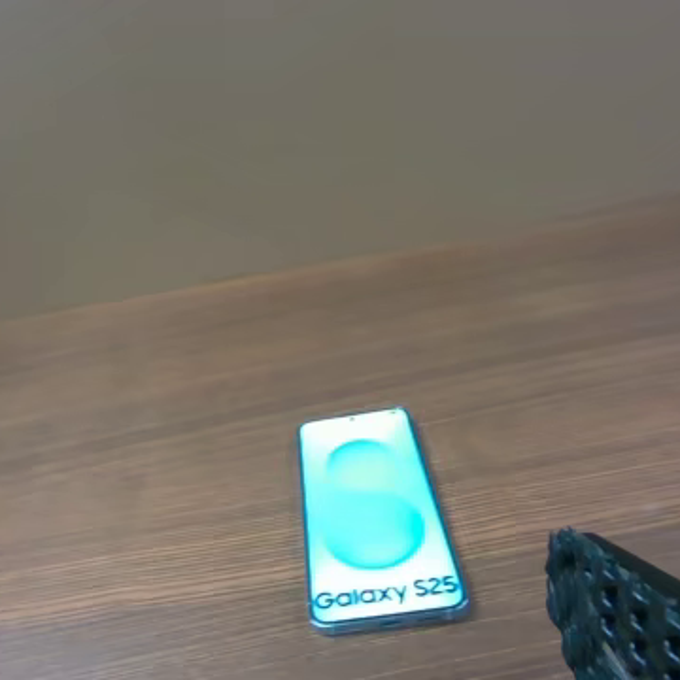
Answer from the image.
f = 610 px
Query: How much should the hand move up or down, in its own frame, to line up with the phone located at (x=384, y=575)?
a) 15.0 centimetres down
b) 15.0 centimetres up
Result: a
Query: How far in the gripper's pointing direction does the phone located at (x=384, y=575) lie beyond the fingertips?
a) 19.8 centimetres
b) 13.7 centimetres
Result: b
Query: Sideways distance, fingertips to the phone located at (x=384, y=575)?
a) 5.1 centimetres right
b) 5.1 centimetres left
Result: a
